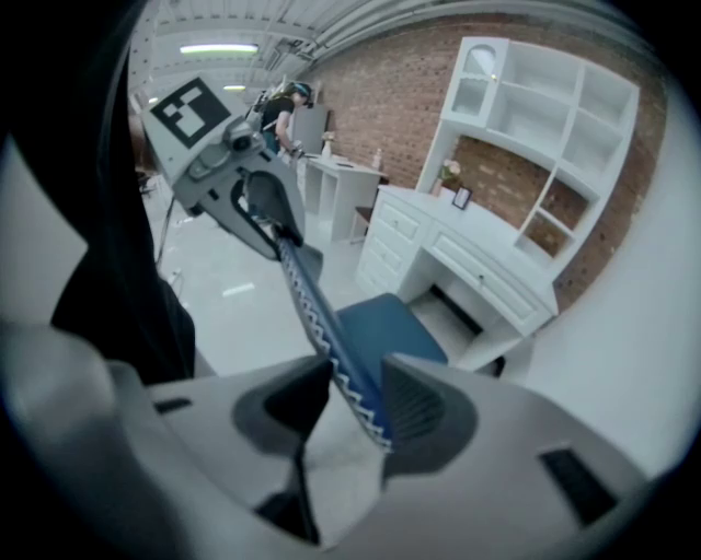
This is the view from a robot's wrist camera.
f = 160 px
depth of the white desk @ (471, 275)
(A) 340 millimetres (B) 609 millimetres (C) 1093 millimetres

(B)

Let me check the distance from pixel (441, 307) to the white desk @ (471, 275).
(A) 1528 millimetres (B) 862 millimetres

(B)

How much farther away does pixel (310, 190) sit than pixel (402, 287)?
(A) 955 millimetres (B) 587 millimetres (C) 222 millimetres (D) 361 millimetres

(A)

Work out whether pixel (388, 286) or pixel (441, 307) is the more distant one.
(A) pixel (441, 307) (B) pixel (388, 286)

(A)

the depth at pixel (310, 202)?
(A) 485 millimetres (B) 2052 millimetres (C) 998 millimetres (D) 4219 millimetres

(B)

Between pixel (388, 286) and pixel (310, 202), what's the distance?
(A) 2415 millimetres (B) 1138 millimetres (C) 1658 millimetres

(C)

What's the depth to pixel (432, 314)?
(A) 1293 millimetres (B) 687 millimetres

(A)

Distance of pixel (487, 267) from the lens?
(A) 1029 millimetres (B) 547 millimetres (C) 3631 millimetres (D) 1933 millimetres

(B)

